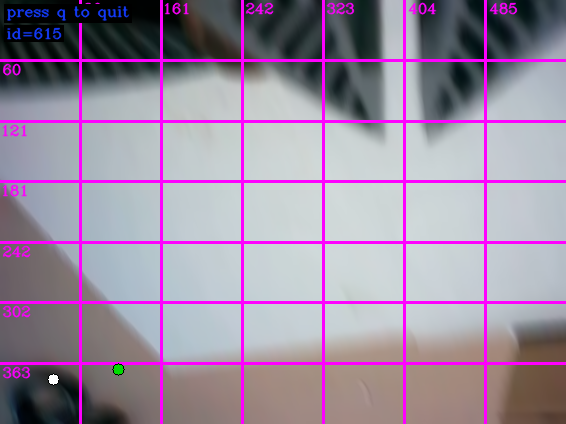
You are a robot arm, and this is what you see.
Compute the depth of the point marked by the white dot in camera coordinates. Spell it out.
two hundred five millimetres
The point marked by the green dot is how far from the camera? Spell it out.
two hundred eleven millimetres
